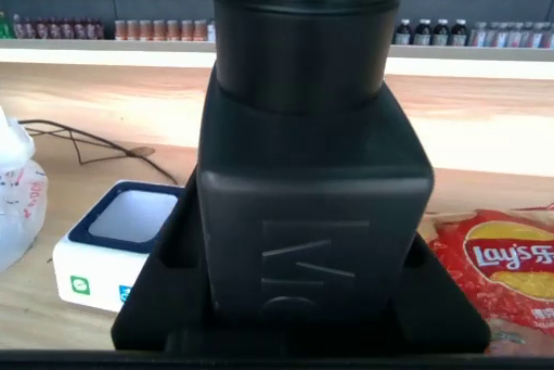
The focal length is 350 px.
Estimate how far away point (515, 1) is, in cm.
165.2
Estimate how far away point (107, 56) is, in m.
0.477
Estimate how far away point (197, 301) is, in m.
0.070
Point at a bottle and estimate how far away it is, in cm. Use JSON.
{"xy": [305, 198], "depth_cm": 5.3}
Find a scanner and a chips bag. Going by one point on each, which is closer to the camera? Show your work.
Scanner: pixel (120, 262), depth ≈ 27.3 cm
Chips bag: pixel (522, 278), depth ≈ 23.4 cm
Comparison: 23.4 < 27.3
Closer: chips bag
